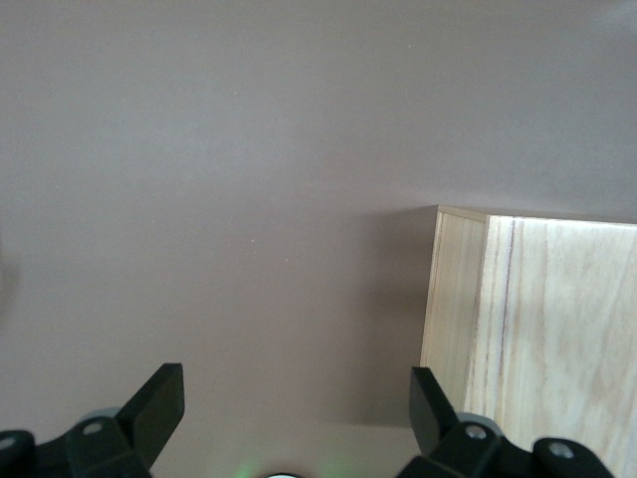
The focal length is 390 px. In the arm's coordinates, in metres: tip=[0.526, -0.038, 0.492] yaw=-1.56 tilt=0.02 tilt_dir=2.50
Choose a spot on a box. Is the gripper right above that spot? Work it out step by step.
Box: at (537, 319)
Spot straight below the gripper: (320, 248)
Error right in the picture ≈ 0.260 m
Error up in the picture ≈ -0.064 m
Picture right, in the arm's axes = (cos(yaw), sin(yaw)) = (cos(-1.56), sin(-1.56)) = (0.011, -1.000)
Picture up, in the arm's axes = (-sin(yaw), cos(yaw)) = (1.000, 0.011)
Move = error right * picture right + error up * picture up = 0.260 * (0.011, -1.000) + (-0.064) * (1.000, 0.011) = (-0.061, -0.261) m
New position = tip + move = (0.526, -0.038) + (-0.061, -0.261) = (0.465, -0.299) m
Length of the move = sqrt((-0.061)^2 + (-0.261)^2) = 0.268 m
Lined up (within 0.02 m)? 0.268 >= 0.02, so no
